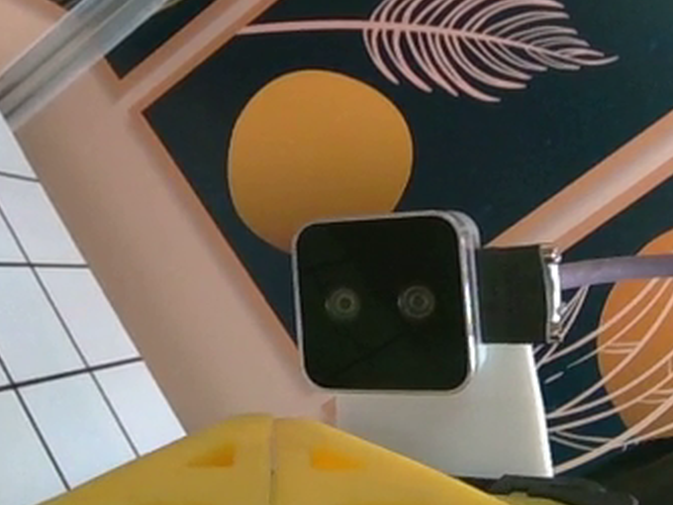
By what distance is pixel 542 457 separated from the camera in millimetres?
196

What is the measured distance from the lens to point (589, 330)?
698 millimetres

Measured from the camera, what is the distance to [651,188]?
689mm

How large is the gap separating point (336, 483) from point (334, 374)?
12.0 cm

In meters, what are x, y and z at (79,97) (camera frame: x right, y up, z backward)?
(-0.270, 0.162, -0.809)

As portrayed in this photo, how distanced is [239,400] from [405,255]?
0.590 m

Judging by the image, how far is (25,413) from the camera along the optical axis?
1.724 feet

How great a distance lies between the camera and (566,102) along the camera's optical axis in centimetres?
70.5

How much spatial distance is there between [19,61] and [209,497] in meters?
0.810

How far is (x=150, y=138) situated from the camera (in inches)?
31.09

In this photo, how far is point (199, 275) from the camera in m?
0.771

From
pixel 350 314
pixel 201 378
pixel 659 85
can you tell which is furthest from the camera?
pixel 201 378

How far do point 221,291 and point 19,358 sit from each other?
243mm

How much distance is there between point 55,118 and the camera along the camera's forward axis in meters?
0.815

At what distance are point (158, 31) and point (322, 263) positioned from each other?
2.172 ft

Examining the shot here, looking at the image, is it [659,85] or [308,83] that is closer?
[659,85]

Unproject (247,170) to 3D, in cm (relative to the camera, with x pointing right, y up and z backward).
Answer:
(-8.7, 8.0, -76.8)

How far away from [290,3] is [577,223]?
13.22 inches

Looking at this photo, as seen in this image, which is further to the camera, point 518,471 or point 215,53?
point 215,53

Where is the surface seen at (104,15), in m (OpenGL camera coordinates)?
(-0.238, 0.242, -0.782)

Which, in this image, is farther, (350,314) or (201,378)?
(201,378)

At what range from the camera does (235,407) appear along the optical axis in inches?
29.77

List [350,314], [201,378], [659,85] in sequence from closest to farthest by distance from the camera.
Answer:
1. [350,314]
2. [659,85]
3. [201,378]
